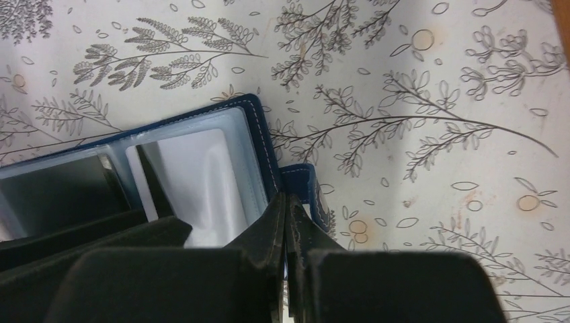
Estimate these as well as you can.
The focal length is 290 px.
<question>From pixel column 111, row 18, how far is pixel column 27, row 148?
A. 103 mm
B. 61 mm
C. 173 mm</question>
<answer>A</answer>
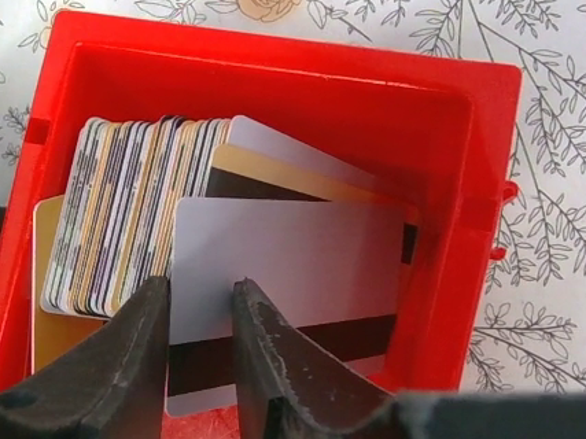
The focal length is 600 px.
<question>From pixel column 217, row 416, how far is pixel column 551, row 332?
A. 72 mm
B. 182 mm
C. 115 mm
D. 46 mm</question>
<answer>C</answer>
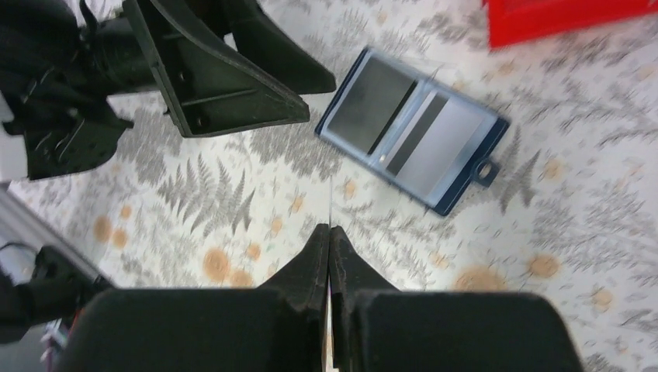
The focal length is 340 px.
<question>From pixel column 126, row 63, how far is pixel column 548, row 224?
A. 225 mm
B. 533 mm
C. 346 mm
D. 821 mm</question>
<answer>C</answer>
